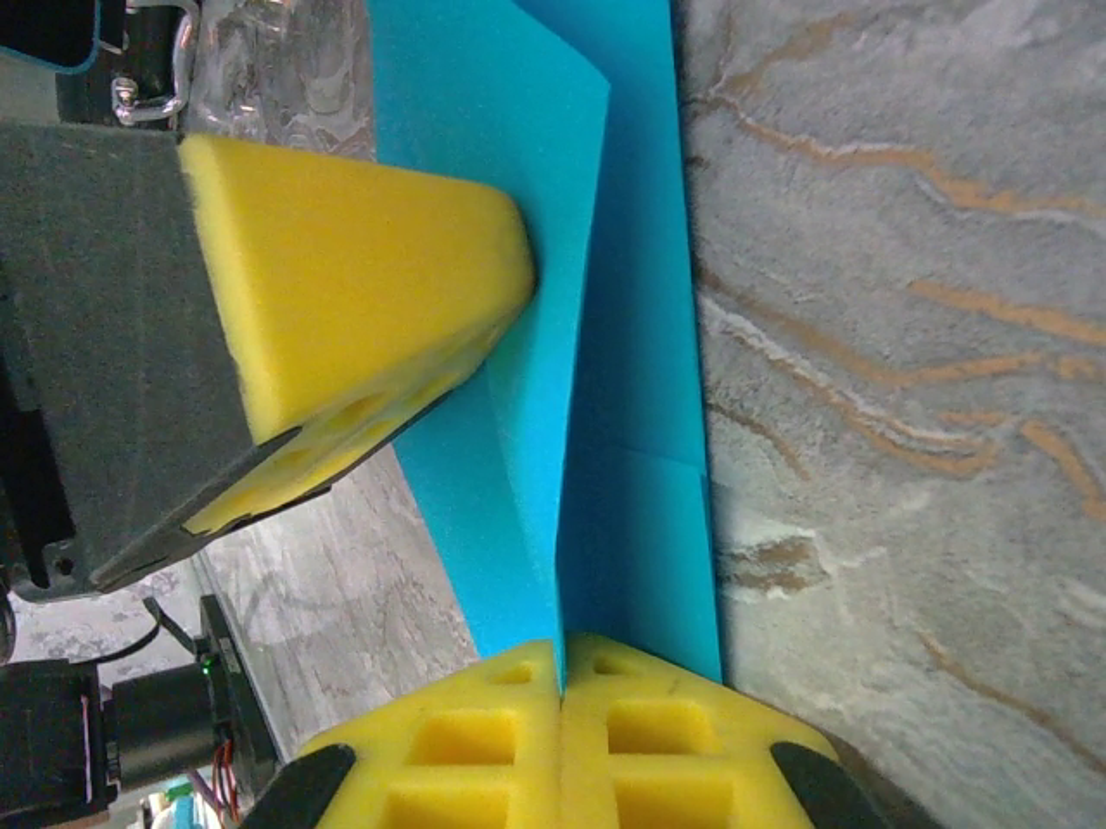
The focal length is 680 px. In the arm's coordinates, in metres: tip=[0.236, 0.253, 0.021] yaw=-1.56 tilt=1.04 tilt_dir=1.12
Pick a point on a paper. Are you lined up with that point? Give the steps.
Paper: at (631, 346)
Where the gripper would land if lowered vertically: (615, 654)
Gap right in the image ≈ 0.010 m
Gap up in the image ≈ 0.045 m
Image right, in the arm's axes = (cos(yaw), sin(yaw)) = (cos(-1.56), sin(-1.56)) = (0.011, -1.000)
Image up, in the arm's axes = (-sin(yaw), cos(yaw)) = (1.000, 0.011)
Move = gap right · image right + gap up · image up = 0.010 · (0.011, -1.000) + 0.045 · (1.000, 0.011) = (0.045, -0.010) m
New position = tip + move = (0.236, 0.253) + (0.045, -0.010) = (0.281, 0.243) m
Distance to move = √(0.045² + (-0.010)²) = 0.046 m
Lined up (within 0.02 m)? 0.046 ≥ 0.02, so no
